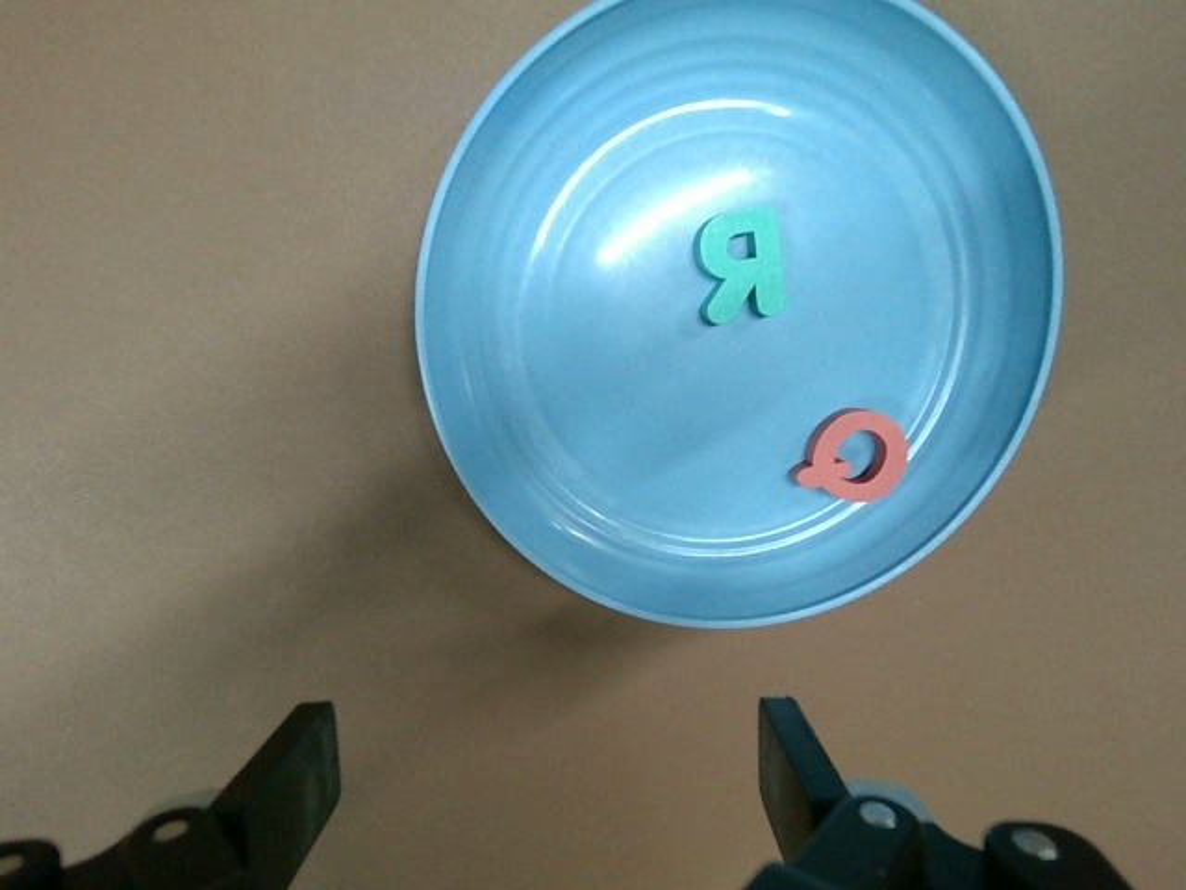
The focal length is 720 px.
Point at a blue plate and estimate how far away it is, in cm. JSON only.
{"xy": [556, 536], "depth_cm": 23.3}
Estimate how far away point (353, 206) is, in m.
0.22
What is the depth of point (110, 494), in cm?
23.6
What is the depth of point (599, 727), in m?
0.27
